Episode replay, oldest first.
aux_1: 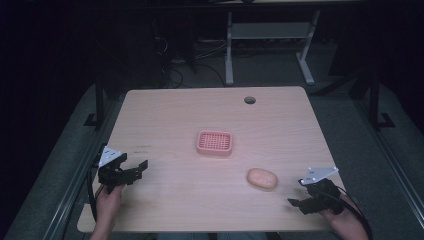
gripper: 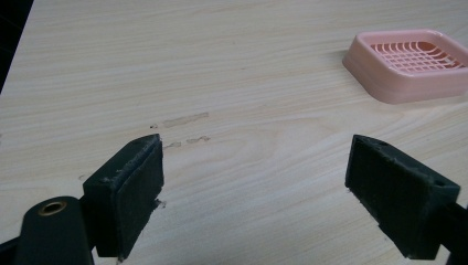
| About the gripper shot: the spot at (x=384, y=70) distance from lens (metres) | 0.232 |
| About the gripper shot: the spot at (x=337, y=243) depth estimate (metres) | 0.152 |
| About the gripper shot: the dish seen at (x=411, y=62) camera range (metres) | 0.266 |
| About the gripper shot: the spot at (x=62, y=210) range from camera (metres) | 0.062 |
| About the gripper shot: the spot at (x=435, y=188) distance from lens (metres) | 0.063 |
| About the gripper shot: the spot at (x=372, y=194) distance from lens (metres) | 0.084 |
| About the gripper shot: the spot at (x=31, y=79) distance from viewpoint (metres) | 0.230 |
